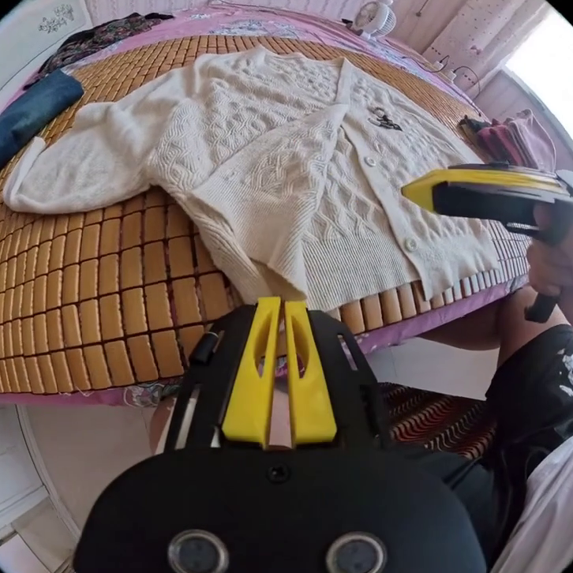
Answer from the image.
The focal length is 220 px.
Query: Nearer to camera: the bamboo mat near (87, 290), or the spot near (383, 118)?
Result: Between the bamboo mat near (87, 290) and the spot near (383, 118), the one closer to the camera is the bamboo mat.
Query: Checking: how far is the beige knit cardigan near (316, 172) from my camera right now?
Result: Seen from the camera, the beige knit cardigan near (316, 172) lies at a depth of 26.9cm.
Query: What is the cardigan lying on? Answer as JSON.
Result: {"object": "cardigan", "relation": "on", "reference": "bamboo mat"}
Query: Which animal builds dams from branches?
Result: The beaver
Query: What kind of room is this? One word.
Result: Bedroom
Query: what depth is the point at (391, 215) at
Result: The estimated depth of the point at (391, 215) from the camera is 27.1cm.
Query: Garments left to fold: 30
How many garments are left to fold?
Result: 30 garments
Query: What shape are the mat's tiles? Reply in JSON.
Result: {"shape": "rectangular"}
